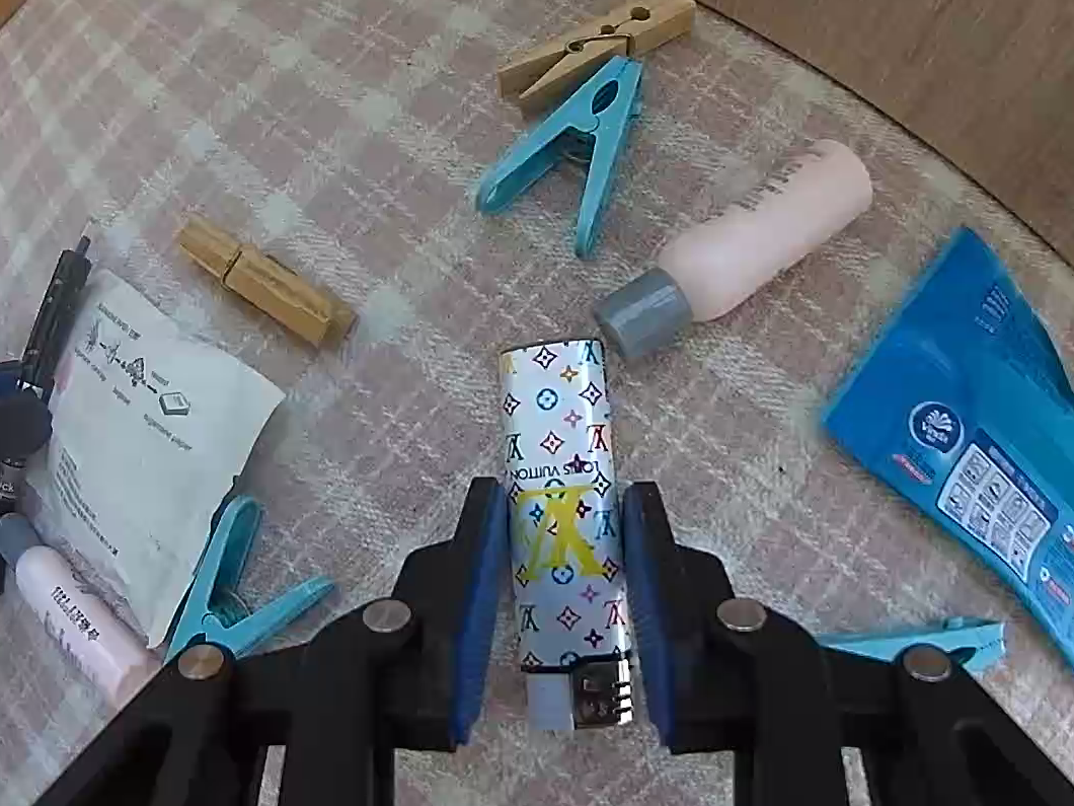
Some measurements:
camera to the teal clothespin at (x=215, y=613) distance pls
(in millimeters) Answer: 118 millimeters
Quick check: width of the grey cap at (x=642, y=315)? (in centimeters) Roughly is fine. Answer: 2 centimeters
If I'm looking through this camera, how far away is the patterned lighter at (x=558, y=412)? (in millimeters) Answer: 123 millimeters
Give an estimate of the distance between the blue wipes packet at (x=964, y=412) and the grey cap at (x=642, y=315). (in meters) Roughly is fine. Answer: 0.08 meters
